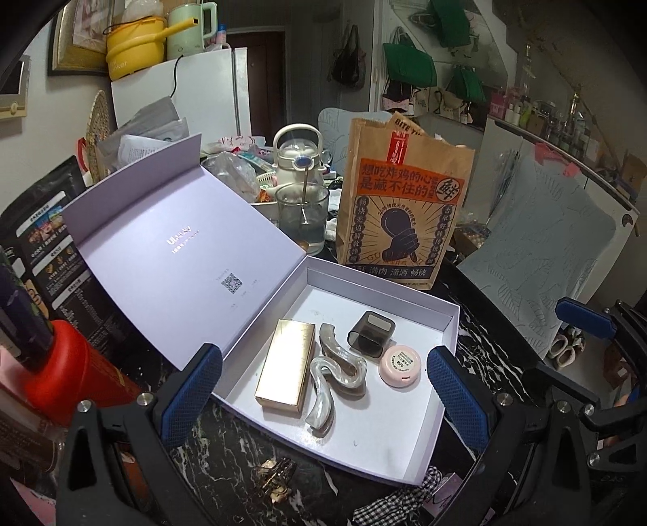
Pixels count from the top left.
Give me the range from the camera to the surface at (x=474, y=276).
76.0 cm
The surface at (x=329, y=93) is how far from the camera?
208.8 cm
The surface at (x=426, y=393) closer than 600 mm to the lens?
Yep
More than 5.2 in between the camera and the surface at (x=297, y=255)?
Yep
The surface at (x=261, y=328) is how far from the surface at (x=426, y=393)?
21.1 cm
